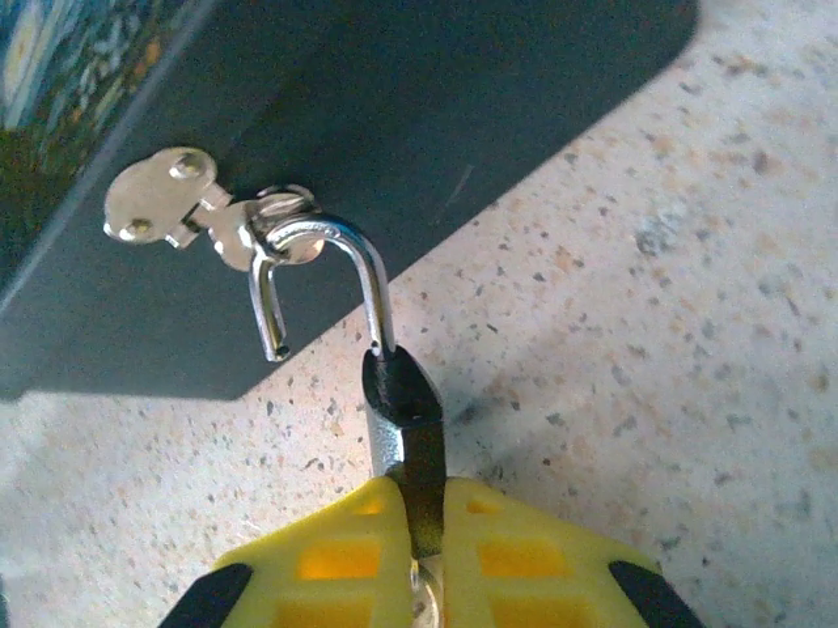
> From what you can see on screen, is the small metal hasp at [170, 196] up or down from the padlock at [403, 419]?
up
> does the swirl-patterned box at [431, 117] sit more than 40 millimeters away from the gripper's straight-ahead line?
yes
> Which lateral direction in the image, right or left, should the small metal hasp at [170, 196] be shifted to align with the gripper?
right
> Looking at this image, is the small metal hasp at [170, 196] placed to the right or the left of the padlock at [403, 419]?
left
